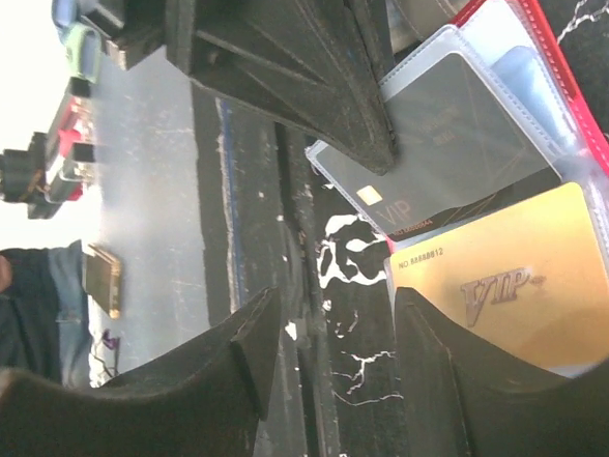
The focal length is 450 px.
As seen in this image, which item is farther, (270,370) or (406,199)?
(406,199)

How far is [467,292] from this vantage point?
159 mm

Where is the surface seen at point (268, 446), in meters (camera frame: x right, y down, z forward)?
(-0.025, 0.153, 0.313)

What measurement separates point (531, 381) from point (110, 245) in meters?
0.664

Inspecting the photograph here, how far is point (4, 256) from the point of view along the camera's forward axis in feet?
3.521

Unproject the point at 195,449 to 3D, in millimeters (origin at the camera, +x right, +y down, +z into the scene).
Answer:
(-16, 33, 67)

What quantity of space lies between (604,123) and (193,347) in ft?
0.473

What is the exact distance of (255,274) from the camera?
330 millimetres

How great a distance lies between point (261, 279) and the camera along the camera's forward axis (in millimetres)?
325

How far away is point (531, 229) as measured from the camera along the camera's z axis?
0.454ft

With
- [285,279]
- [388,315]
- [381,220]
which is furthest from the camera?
[285,279]

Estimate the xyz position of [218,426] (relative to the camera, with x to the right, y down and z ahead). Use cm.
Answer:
(-1.5, 3.5, 7.9)

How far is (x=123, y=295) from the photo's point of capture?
590mm

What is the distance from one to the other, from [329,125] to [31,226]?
3.775 feet

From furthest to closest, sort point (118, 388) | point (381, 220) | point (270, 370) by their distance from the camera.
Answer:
point (381, 220) → point (270, 370) → point (118, 388)

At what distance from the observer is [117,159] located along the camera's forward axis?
62.3 centimetres

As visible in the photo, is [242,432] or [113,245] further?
[113,245]

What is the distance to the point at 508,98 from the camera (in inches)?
5.12

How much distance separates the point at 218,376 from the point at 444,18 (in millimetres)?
166

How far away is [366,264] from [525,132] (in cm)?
11.7

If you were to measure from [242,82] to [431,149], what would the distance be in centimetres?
7.1

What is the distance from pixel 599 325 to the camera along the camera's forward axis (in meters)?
0.120

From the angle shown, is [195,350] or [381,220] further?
[381,220]
